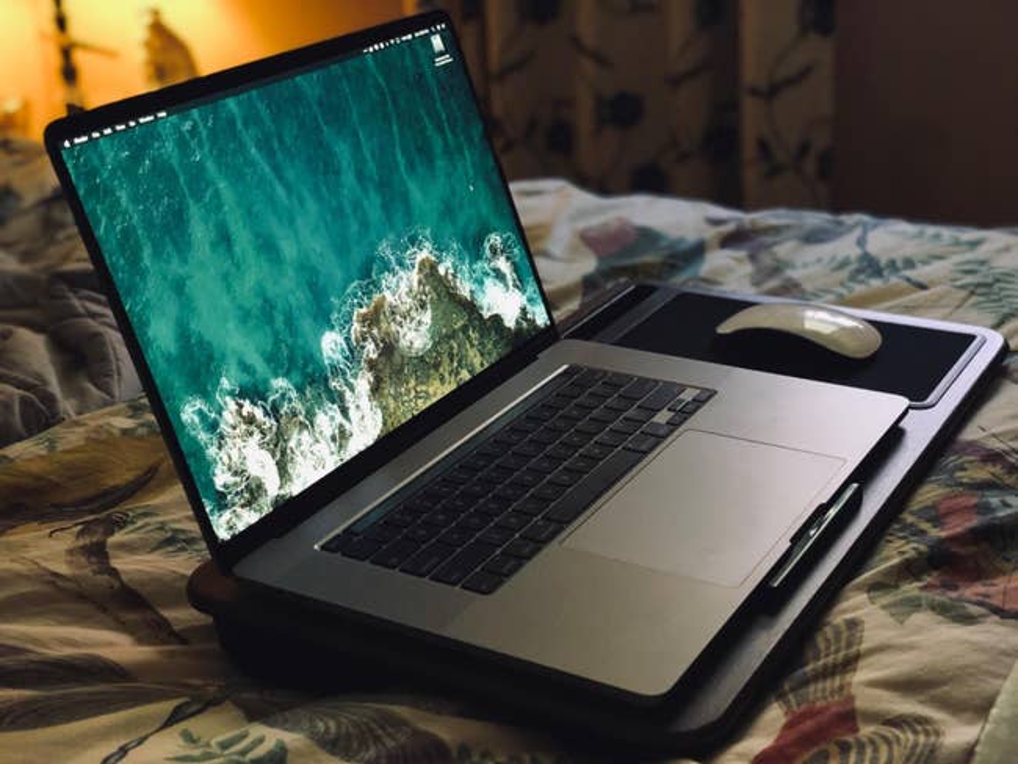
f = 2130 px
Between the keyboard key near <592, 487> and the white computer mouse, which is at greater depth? The white computer mouse
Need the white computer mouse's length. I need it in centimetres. 10.0 cm
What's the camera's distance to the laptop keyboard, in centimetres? 119.3 cm
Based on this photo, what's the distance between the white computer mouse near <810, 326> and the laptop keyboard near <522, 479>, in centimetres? 28.7 cm
